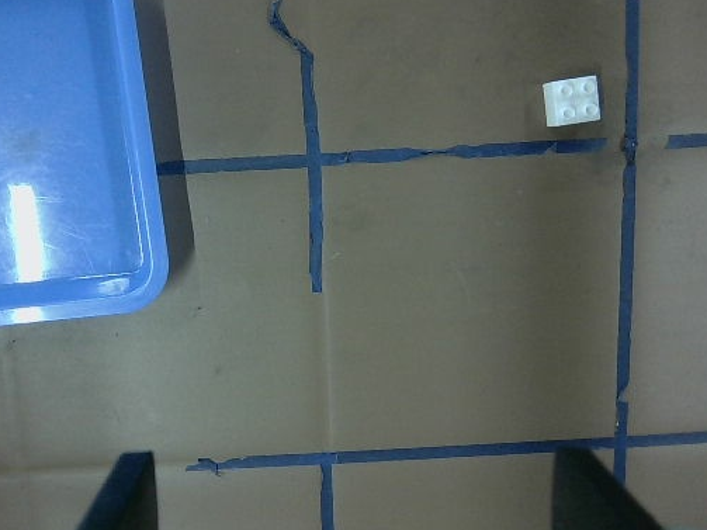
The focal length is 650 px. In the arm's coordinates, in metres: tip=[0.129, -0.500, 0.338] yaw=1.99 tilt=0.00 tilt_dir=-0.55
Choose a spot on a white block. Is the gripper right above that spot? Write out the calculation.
White block: at (572, 97)
Where the gripper would land: (320, 262)
Offset right in the image ≈ 0.180 m
Offset up in the image ≈ 0.120 m
Image right, in the arm's axes = (cos(yaw), sin(yaw)) = (cos(1.99), sin(1.99)) = (-0.407, 0.913)
Image up, in the arm's axes = (-sin(yaw), cos(yaw)) = (-0.913, -0.407)
Move = offset right × image right + offset up × image up = 0.180 × (-0.407, 0.913) + 0.120 × (-0.913, -0.407) = (-0.183, 0.116) m
Target = tip + move = (0.129, -0.500) + (-0.183, 0.116) = (-0.054, -0.384) m
Length of the move = √((-0.183)² + 0.116²) = 0.217 m
Lined up (within 0.02 m)? 0.217 ≥ 0.02, so no
